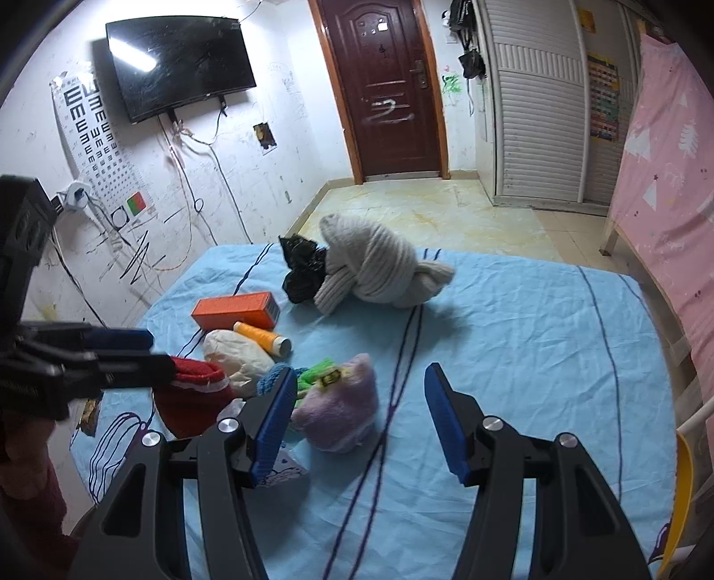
<question>How far does the camera sit from the point at (516, 367)?
(A) 6 inches (B) 28 inches (C) 14 inches</question>
<answer>A</answer>
<question>The point at (514, 307) — depth?
(A) 6 inches (B) 8 inches</question>
<answer>B</answer>
<question>Work out how far the point at (516, 367) is from the point at (385, 520).
(A) 3 inches (B) 5 inches</question>
<answer>B</answer>
<question>What's the range from the camera to the point at (263, 227)?
(A) 487 inches (B) 245 inches (C) 124 inches (D) 62 inches</question>
<answer>D</answer>
